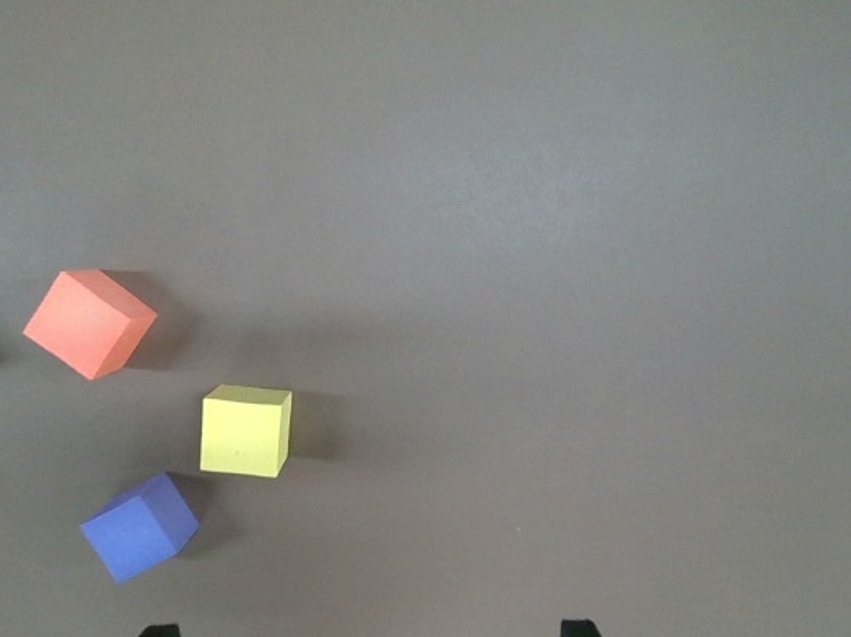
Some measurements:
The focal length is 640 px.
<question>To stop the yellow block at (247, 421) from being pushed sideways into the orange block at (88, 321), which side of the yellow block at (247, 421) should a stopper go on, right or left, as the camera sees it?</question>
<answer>left</answer>
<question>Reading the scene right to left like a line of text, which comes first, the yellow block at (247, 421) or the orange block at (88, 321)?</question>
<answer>the yellow block</answer>
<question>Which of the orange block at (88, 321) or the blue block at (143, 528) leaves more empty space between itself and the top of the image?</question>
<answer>the blue block</answer>
